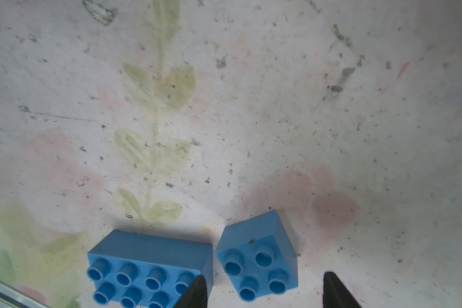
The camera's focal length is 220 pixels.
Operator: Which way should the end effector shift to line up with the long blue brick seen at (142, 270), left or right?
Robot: Left for the long blue brick seen at (142, 270).
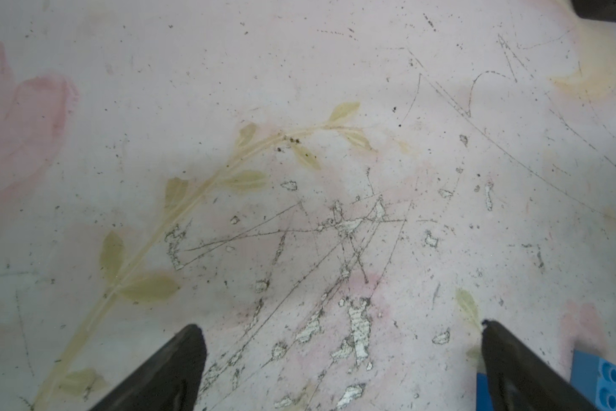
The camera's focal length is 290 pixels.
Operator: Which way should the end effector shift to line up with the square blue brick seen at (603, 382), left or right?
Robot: Right for the square blue brick seen at (603, 382).
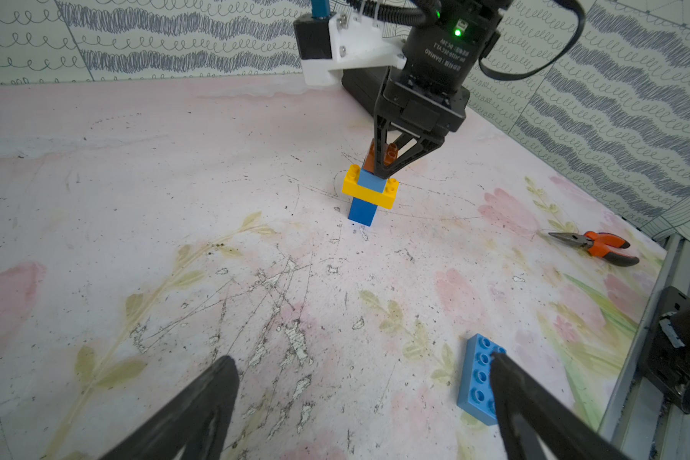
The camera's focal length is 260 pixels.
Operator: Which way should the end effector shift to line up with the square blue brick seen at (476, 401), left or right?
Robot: Right for the square blue brick seen at (476, 401).
